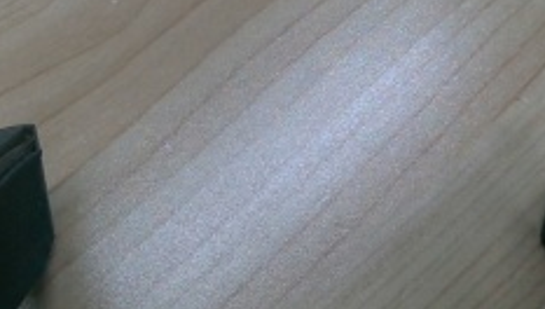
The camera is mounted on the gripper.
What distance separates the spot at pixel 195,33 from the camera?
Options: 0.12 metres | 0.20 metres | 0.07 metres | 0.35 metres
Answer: 0.12 metres
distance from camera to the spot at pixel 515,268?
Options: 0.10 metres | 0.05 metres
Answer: 0.10 metres
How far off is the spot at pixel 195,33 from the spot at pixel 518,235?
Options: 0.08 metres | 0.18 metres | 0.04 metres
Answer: 0.08 metres
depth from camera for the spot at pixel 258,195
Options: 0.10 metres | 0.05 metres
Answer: 0.10 metres
